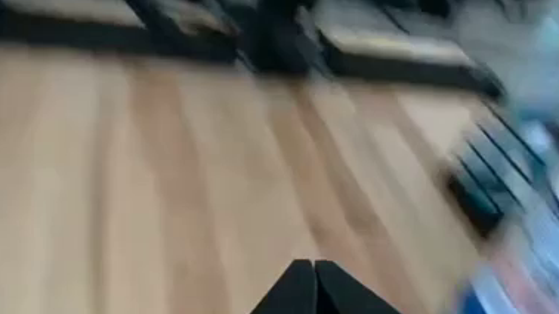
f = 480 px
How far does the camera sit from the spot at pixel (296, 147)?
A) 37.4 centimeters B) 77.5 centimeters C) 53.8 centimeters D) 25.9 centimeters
C
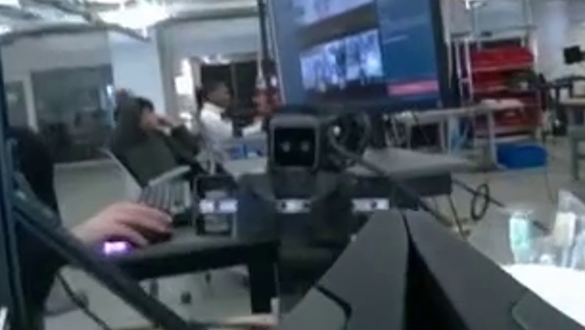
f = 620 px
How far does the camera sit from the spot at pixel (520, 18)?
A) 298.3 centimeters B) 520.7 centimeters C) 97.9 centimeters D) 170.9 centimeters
B
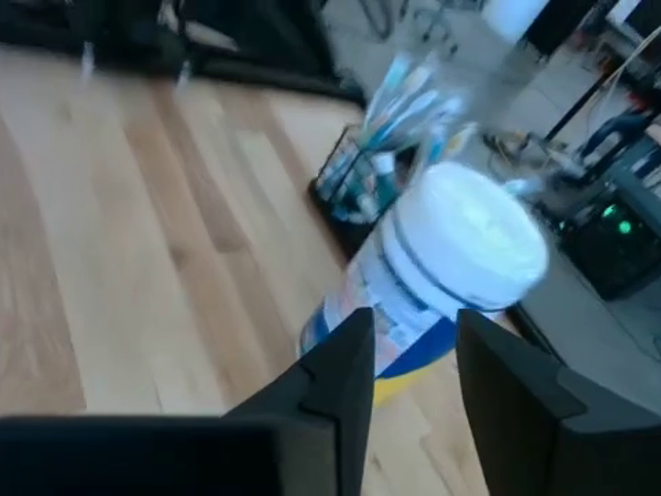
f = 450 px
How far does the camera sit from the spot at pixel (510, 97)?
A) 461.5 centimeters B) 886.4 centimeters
A
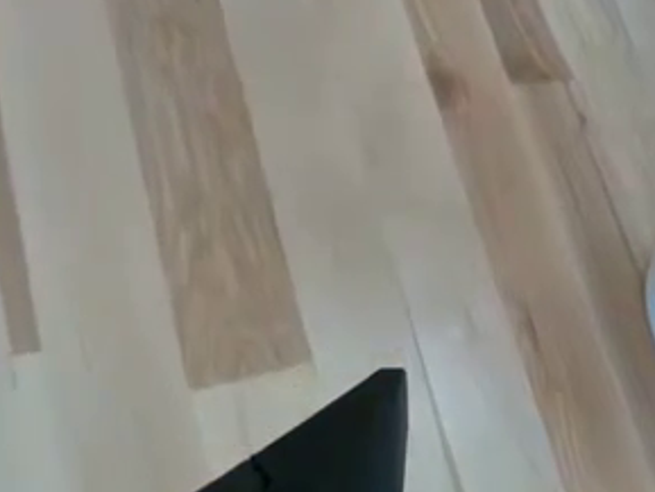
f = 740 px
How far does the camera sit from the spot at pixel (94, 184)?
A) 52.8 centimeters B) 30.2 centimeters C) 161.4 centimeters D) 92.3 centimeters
B
